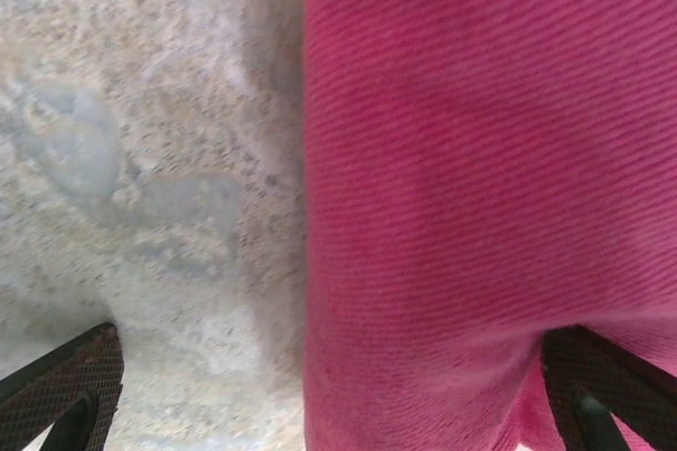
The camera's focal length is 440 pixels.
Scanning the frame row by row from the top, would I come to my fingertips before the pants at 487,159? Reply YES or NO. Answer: NO
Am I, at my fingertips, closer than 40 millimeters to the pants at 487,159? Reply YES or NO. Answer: NO
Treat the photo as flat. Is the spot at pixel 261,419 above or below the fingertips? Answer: below
